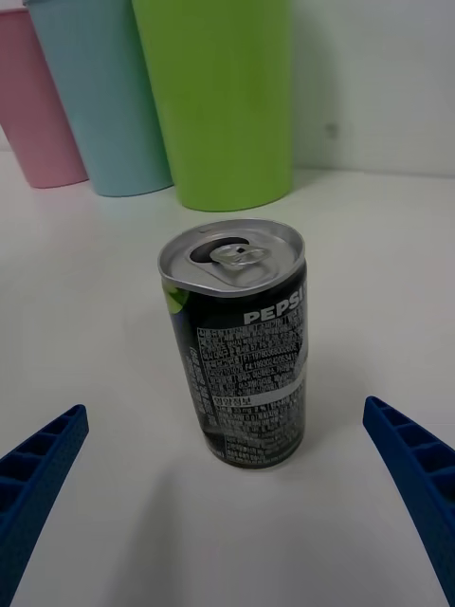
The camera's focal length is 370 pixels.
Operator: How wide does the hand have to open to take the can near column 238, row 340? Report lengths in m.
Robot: Just about 0.048 m.
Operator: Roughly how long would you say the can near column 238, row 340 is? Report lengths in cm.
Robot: Around 11.0 cm, longest side.
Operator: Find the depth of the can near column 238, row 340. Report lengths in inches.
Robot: Roughly 4.9 in.
